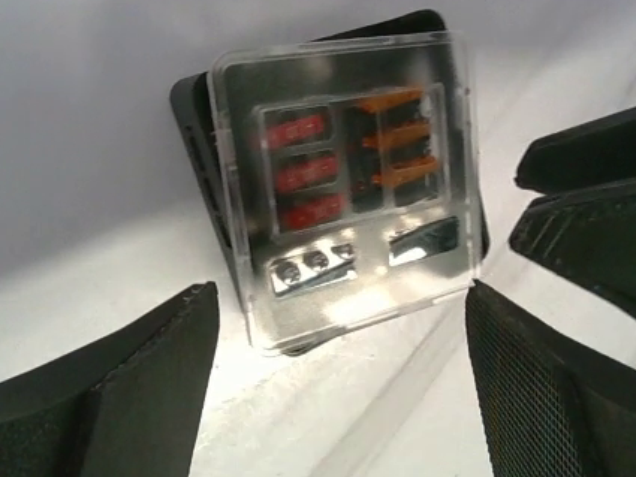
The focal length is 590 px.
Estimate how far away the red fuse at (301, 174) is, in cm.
17.8
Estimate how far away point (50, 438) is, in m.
0.066
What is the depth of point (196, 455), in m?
0.206
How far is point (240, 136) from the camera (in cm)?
15.9
